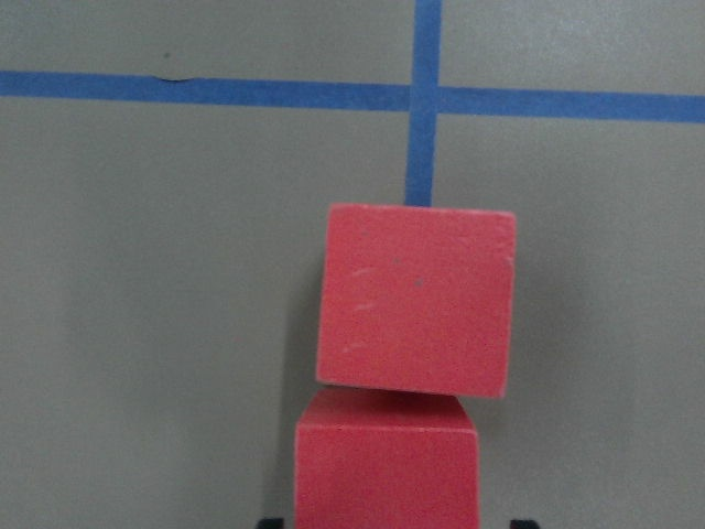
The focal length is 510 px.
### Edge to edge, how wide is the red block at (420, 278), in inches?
2.0 in

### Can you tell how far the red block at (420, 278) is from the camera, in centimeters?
13.7 cm

